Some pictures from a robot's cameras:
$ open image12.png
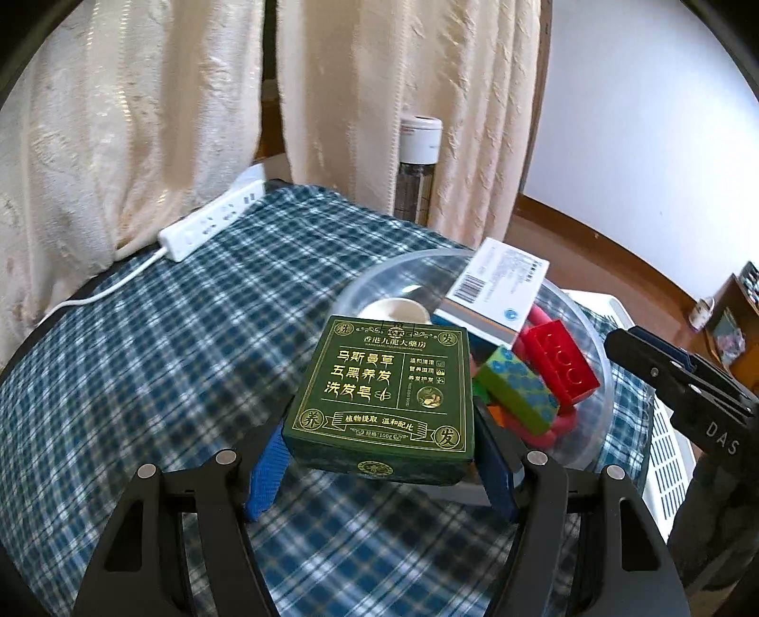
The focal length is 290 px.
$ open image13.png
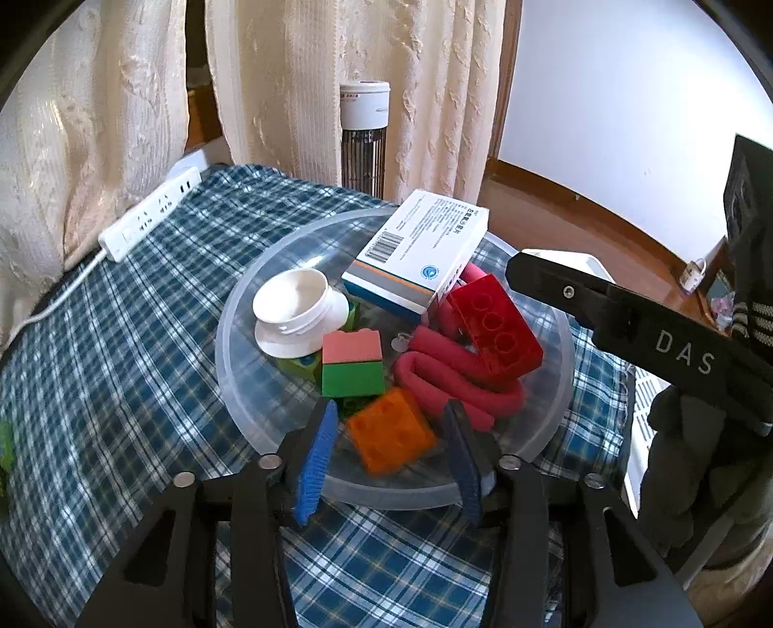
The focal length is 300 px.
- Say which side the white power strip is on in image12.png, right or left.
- left
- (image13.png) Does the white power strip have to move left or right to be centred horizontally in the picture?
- right
